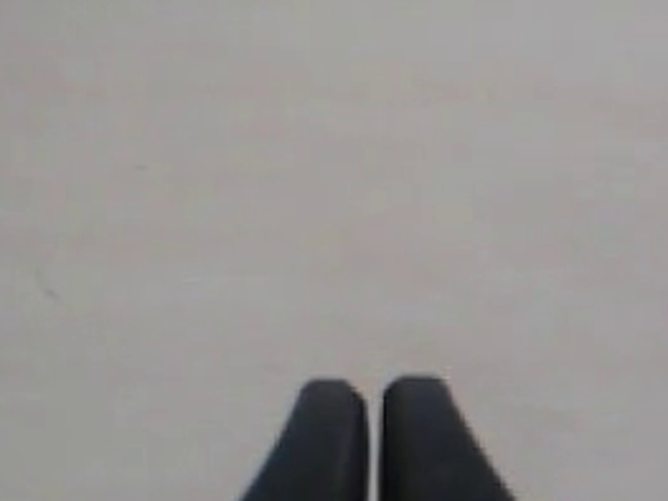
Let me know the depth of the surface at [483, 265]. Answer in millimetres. About 361 millimeters
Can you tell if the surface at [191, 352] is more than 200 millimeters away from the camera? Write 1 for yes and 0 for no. 1
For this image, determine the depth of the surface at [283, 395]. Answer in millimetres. About 327 millimeters
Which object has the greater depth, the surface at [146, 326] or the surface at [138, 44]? The surface at [138, 44]
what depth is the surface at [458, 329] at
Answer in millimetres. About 342 millimeters
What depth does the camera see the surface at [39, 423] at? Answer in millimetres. About 323 millimeters
